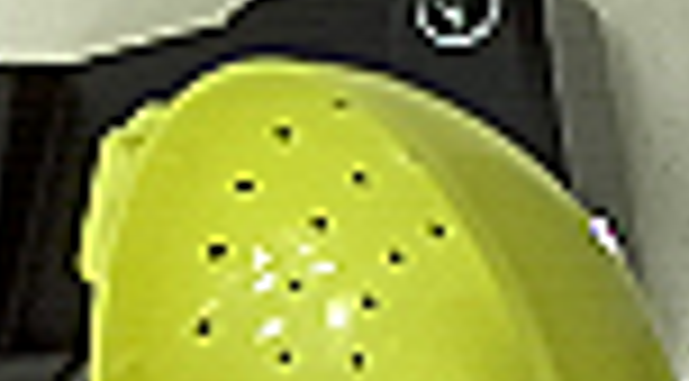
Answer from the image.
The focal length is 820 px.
Q1. Pick the nearer of point [158, 267] and point [466, 95].
A1. point [158, 267]

Q2. How far from the camera would you say point [77, 22] is in cm? Roughly is fine. Leave out the unit.
A2. 104

Q3. Can you tell if point [684, 240] is more than 28 centimetres away from the camera? Write 1 for yes and 0 for no.
A3. 1

Q4. What's the depth of point [176, 213] in this frame in cm? Roughly is fine. Leave out the unit.
A4. 21

